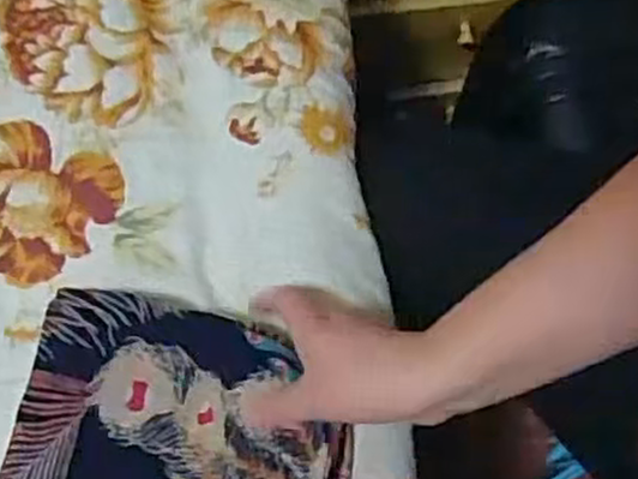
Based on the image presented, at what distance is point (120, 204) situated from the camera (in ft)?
1.857

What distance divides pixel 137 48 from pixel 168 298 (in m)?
0.173

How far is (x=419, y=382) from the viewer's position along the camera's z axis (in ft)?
1.461

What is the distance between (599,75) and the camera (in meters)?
0.736

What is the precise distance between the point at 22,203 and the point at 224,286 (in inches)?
5.46

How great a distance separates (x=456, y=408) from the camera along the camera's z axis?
45.2 centimetres

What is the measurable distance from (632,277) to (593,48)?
14.92 inches

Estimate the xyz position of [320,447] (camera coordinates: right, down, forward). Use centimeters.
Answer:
(0.0, 11.6, 49.7)

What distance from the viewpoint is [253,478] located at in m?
0.495

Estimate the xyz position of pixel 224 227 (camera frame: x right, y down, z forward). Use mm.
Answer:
(-59, -6, 563)

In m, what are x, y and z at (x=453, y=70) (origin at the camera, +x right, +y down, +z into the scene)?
(0.137, -0.172, 0.968)

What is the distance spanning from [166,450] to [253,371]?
67 millimetres

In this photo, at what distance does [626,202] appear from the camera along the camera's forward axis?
1.356 feet

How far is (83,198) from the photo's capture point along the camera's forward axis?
56.8 centimetres

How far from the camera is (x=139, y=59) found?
60.4 centimetres

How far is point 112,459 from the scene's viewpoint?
1.625 ft
